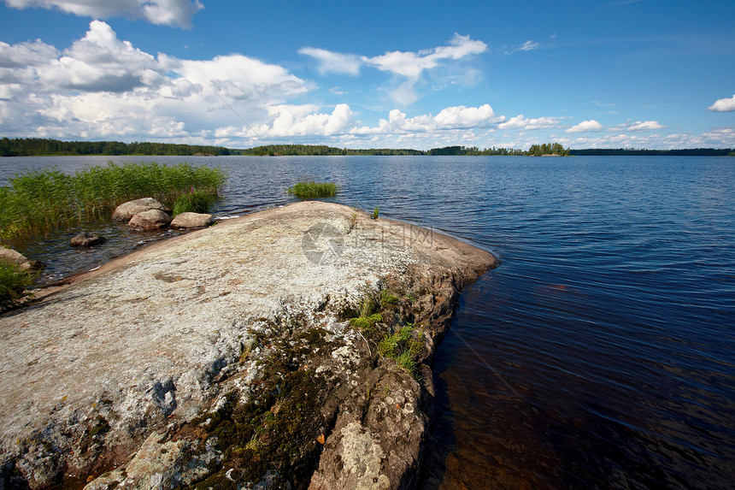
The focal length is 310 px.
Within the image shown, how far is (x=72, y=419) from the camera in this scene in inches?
168

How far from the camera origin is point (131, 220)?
69.4 ft

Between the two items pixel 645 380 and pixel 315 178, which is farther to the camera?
pixel 315 178

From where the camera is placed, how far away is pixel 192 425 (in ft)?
14.6

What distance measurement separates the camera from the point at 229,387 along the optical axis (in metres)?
5.04

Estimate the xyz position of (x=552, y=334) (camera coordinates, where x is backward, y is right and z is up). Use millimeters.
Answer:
(-9391, 5645, -2738)

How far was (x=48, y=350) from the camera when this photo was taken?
5.61 m

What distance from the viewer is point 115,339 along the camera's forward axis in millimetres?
5883

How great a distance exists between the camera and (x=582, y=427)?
630 centimetres

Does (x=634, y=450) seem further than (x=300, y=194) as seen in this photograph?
No

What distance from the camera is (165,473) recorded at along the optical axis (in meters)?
3.78

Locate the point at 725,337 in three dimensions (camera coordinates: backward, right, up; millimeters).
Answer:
(-9273, 10776, -2781)

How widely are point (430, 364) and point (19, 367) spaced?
7.99 metres

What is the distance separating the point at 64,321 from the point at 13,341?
0.77 metres

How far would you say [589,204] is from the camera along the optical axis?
31141mm

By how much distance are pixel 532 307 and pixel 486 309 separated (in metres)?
1.71

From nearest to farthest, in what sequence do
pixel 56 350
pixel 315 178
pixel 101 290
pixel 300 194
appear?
1. pixel 56 350
2. pixel 101 290
3. pixel 300 194
4. pixel 315 178

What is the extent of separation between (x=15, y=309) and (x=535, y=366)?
43.5 feet

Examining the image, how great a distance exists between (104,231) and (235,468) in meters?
22.5

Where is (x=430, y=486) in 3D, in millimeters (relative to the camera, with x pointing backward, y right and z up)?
(-5000, 1020, -3915)

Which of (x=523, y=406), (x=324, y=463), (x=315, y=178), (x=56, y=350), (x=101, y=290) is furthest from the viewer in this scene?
(x=315, y=178)

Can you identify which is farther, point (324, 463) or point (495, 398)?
point (495, 398)

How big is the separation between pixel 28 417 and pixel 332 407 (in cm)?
415
